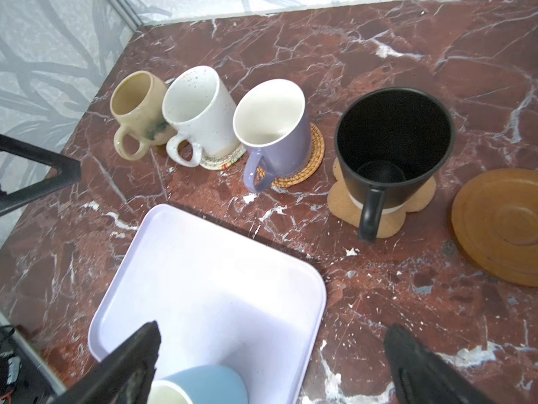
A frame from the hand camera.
Is the amber round coaster near <524, 223> to the gripper's left or to its right? Return JSON. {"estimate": "right"}
For pointing straight at the lilac mug, is the needed shift up or down in the camera frame? Return JSON. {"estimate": "up"}
For alignment with the white cup near <208, 125>, is a left correction of the hand required? Return JSON. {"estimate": true}
Please estimate how far the amber round coaster near <524, 223> lies ahead of the gripper tips along its pointing axis. In metres, please. Return JSON. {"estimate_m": 0.124}
Along the approach direction, how far is the white cup near <208, 125> past the fingertips? In metres, please. Return JSON. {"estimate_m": 0.252}
Suppose you drive the end effector forward by 0.4 m. Would you still come up short of the lilac mug? Return JSON. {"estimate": false}
